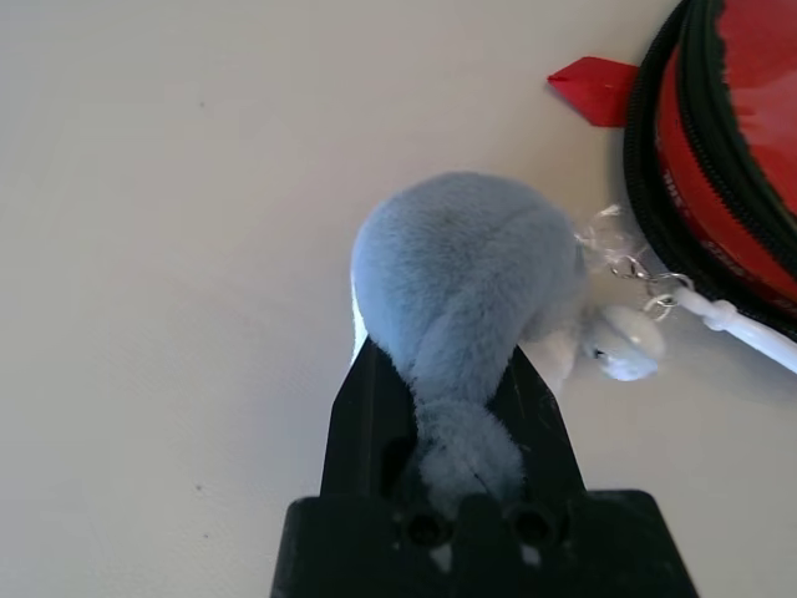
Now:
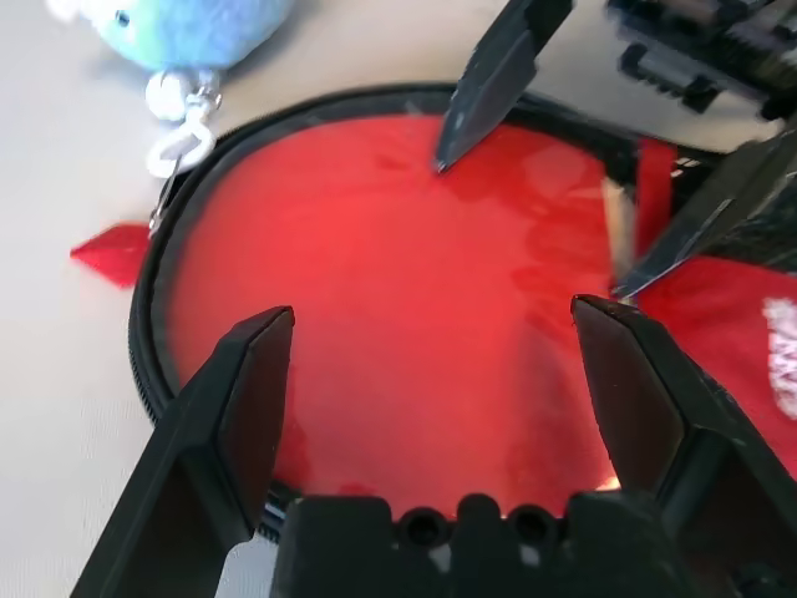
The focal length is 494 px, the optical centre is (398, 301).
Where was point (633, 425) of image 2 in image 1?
on the gripper
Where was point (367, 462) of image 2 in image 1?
out of view
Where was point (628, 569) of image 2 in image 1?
on the gripper
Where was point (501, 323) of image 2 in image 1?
out of view
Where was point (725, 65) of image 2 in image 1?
out of view
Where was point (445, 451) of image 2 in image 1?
out of view
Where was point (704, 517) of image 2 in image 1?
on the gripper
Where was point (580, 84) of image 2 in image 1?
out of view
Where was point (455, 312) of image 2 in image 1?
out of view
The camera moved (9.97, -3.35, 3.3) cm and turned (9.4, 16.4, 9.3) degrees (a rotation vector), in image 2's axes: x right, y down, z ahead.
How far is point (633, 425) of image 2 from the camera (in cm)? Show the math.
Same point in image 1: it moves with the camera, so can't triangulate
Depth by eye ≈ 8.8 cm
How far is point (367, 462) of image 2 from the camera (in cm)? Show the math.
Same point in image 1: out of view, so can't triangulate
Depth by eye ≈ 13.0 cm
